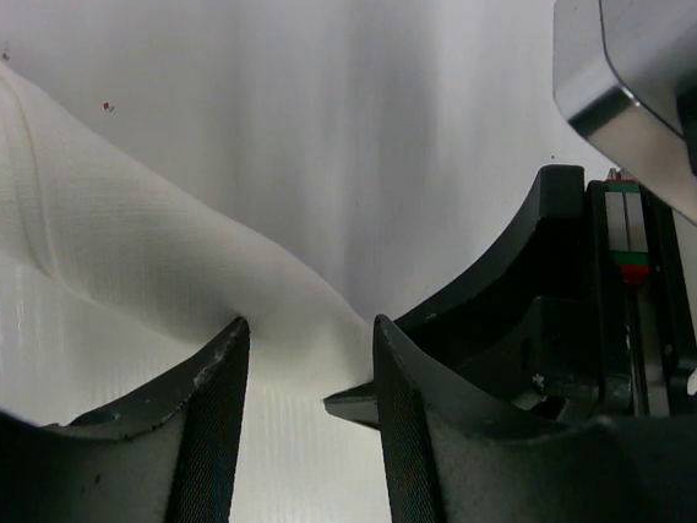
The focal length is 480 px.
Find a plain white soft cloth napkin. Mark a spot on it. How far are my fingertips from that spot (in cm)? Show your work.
Where the fingertips would meet: at (306, 326), depth: about 14.9 cm
Plain white soft cloth napkin: at (9, 169), depth: about 13.1 cm
Ahead = object depth - fingertip depth = 13.1 - 14.9 = -1.8 cm
Right of the fingertips: about -8.1 cm
Down from the fingertips: about -4.5 cm
Straight-line distance = sqrt(ahead^2 + right^2 + down^2) = sqrt((-1.8)^2 + (-8.1)^2 + (-4.5)^2) = 9.4 cm
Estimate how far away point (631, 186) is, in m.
0.119
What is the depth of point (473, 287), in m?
0.155
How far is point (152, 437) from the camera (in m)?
0.062
